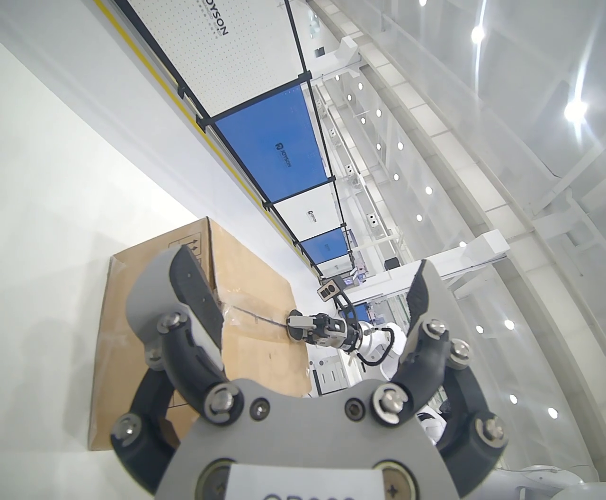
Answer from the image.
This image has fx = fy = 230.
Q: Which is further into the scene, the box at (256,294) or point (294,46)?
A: point (294,46)
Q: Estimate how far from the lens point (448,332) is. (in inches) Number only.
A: 3.2
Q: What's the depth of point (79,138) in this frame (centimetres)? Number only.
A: 31.5
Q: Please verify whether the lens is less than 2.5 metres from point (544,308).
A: no
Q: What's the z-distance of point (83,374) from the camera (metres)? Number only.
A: 0.233
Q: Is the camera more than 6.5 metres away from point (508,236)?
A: no
